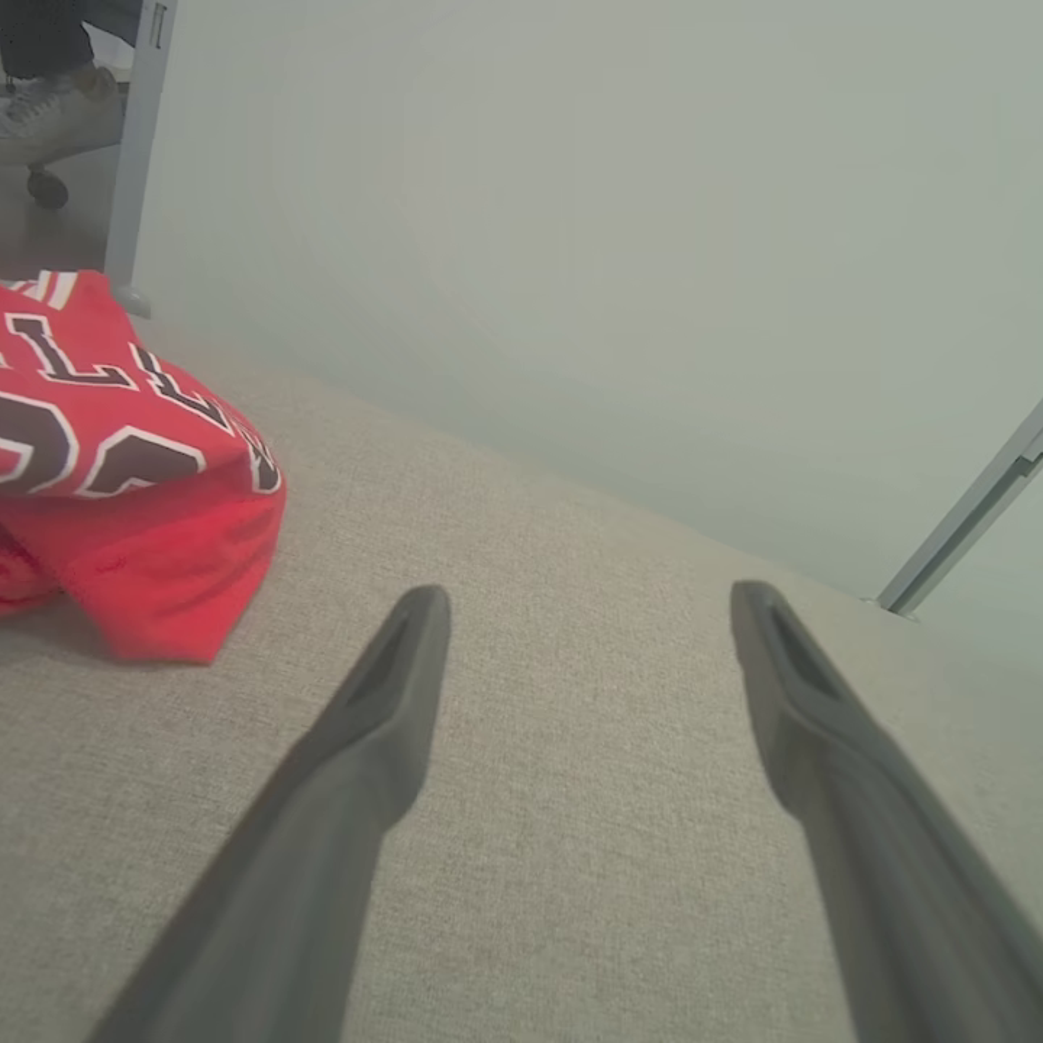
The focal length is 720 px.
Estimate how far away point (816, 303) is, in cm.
76.2
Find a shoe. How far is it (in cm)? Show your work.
Location: (58, 120)
Edge pixels: (35, 80), (48, 161)
Apparent size = sqrt((48 - 35)^2 + (161 - 80)^2) = 82 px
Real size: about 14.1 cm
Distance from the camera = focal length * real size / apparent size = 720 * 14.1 / 82 = 123.8 cm
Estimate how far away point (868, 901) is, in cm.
6.3
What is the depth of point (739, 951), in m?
0.260
